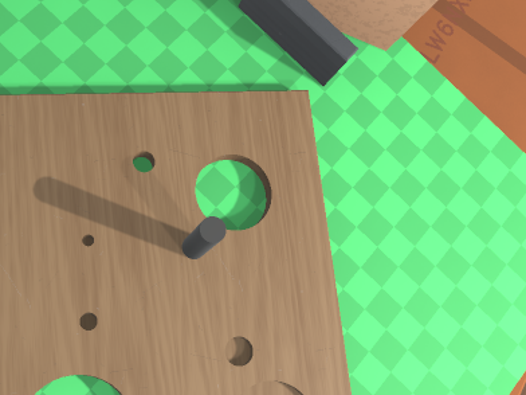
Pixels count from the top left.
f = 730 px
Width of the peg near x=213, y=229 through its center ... 1.0 cm
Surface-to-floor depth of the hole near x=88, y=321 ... 0.6 cm
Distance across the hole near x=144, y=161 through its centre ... 0.9 cm
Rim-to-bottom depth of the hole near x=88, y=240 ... 0.6 cm
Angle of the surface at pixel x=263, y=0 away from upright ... 0 deg
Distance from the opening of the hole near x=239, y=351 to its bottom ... 0.4 cm
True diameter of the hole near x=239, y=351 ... 1.2 cm
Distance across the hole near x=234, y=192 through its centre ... 3.4 cm
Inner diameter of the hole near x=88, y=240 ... 0.5 cm
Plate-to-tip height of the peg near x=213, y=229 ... 3.5 cm
